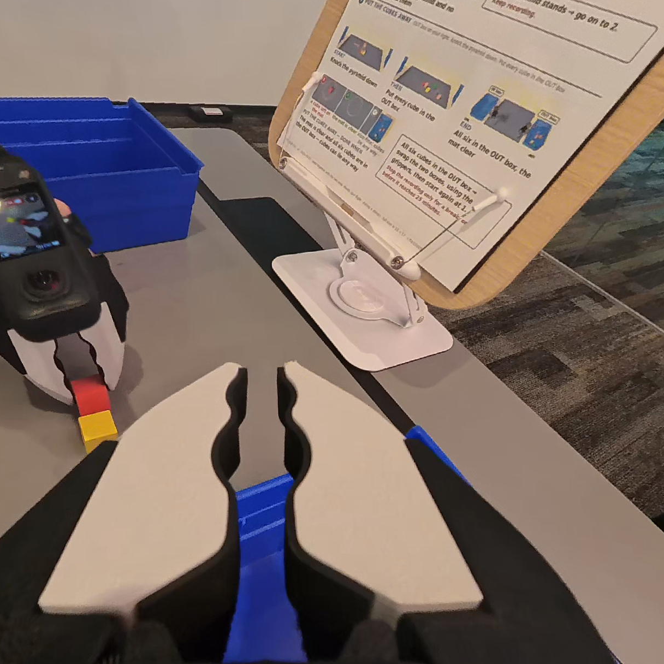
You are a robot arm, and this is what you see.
Prompt: From where the camera is, is point (366, 88) the more distant one compared to point (416, 497)?
Response: Yes

Prompt: From where the camera is, is point (120, 138) the more distant one compared to point (542, 578)?
Response: Yes

Prompt: From where the camera is, is point (341, 479) the more distant one compared to point (563, 402)?
Response: No

Prompt: Determine whether point (193, 446) is located at a distance greater than 12 cm from the camera.
Response: No

Prompt: Estimate, in the real 3D scene, the distance from point (542, 578) to point (341, 479). Give it in cm.
Response: About 3.5 cm

